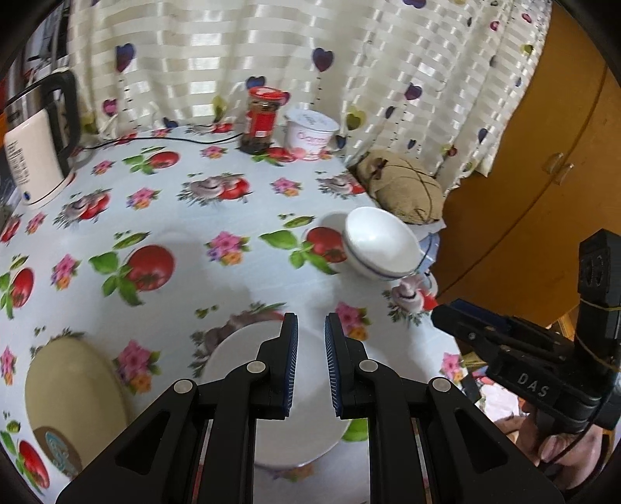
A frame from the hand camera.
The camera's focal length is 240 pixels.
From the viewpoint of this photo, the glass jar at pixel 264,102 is 35.1 centimeters away.
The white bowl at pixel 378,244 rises 6.1 centimeters from the table.
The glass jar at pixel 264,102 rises 13.2 centimeters from the table.
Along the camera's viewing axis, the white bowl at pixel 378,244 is 34.5 centimeters out.
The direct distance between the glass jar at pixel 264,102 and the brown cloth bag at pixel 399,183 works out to 42.4 centimeters.
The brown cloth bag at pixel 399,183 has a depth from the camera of 60.7 centimeters.
